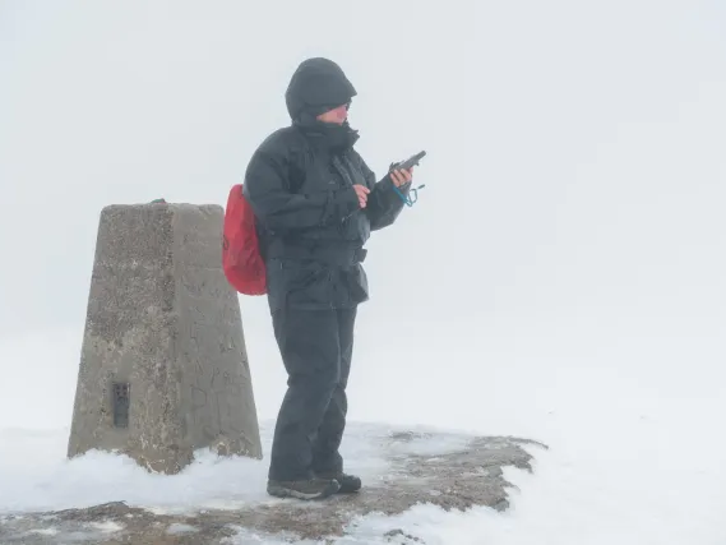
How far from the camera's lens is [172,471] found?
5117 mm

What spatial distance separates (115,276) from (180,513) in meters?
1.38

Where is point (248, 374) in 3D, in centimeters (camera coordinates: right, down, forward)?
(-58, 52, 560)

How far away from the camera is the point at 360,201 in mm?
4641

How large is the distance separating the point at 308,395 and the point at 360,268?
611 mm

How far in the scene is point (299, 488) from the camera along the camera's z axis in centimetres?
476

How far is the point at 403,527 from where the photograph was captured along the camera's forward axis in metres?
4.35

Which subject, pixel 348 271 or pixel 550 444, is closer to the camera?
pixel 348 271

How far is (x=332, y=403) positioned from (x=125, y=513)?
103 centimetres

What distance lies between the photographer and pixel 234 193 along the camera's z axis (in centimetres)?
479

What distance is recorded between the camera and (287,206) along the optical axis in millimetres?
4577

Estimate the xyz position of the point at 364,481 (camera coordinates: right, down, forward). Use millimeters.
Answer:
(6, 1007, 5289)

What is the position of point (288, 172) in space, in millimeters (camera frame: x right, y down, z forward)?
(-318, -428, 4726)

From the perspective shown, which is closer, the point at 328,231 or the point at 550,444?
the point at 328,231

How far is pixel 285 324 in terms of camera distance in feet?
15.6

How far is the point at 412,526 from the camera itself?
14.4 feet

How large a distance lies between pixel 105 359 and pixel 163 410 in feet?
1.41

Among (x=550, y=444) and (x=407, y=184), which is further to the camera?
(x=550, y=444)

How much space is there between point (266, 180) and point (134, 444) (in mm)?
1494

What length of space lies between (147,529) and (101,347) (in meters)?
1.32

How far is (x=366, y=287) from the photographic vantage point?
16.0ft
